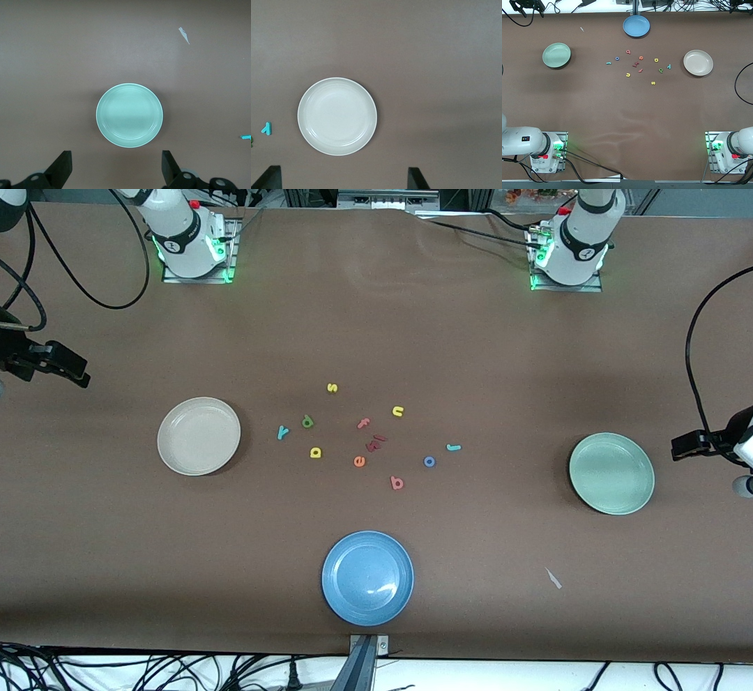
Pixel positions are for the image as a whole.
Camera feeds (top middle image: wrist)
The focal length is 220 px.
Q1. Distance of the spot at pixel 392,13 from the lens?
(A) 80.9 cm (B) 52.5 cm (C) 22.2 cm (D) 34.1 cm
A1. B

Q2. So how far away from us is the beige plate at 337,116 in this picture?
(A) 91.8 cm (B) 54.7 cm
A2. B

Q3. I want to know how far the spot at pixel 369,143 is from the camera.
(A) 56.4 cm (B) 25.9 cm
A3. A

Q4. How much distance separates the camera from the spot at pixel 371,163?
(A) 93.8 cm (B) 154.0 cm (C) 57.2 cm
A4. C

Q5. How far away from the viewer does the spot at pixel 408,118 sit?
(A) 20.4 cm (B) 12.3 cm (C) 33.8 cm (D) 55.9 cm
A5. D

